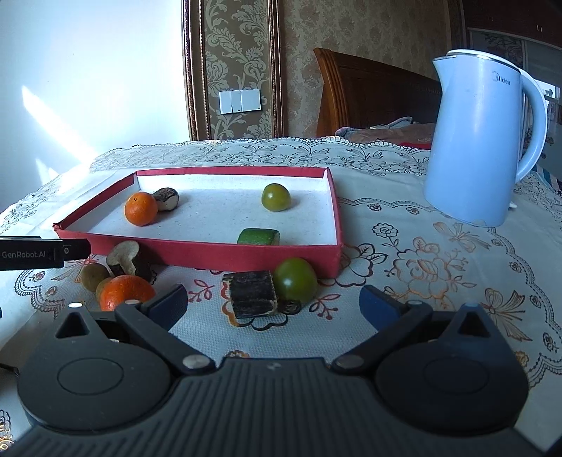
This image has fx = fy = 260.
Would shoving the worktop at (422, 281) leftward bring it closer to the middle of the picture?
yes
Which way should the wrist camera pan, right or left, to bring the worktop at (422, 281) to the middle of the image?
right
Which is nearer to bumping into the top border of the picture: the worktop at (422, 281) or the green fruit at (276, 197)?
the green fruit
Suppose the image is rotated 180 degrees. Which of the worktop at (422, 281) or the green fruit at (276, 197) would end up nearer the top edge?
the worktop
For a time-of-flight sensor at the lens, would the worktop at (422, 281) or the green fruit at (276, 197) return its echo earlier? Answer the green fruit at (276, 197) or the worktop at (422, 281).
the worktop
